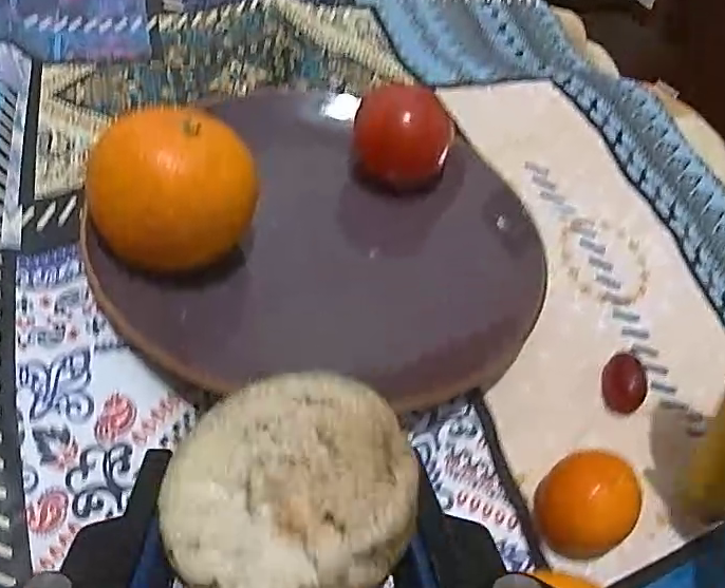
Estimate, in the real 3D scene, the distance from the spot at pixel (375,537) to the spot at pixel (586,360).
(A) 30.3 cm
(B) 14.2 cm
(C) 20.8 cm
(D) 44.2 cm
Answer: (C)
Can you tell me which is farther away, the spot at pixel (375,537) or the spot at pixel (352,233)?
(A) the spot at pixel (352,233)
(B) the spot at pixel (375,537)
Answer: (A)
The spot at pixel (586,360) vs the spot at pixel (112,387): is the first one nearer the camera?
(A) No
(B) Yes
Answer: (A)
